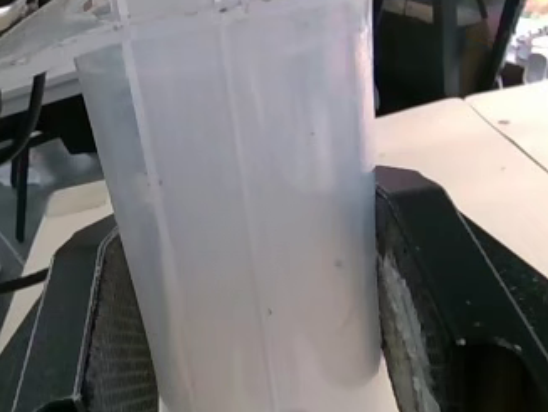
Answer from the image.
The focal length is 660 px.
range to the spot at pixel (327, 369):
8.7 cm
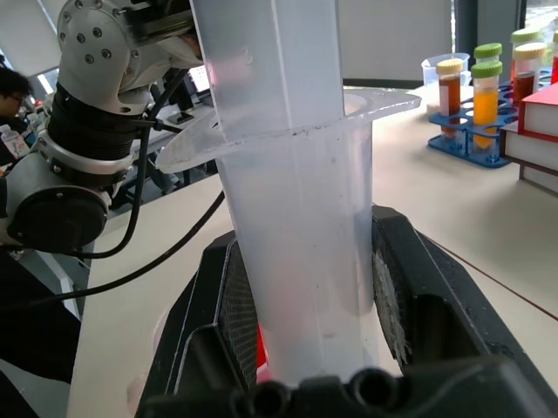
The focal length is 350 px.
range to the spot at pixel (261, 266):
8.0 cm
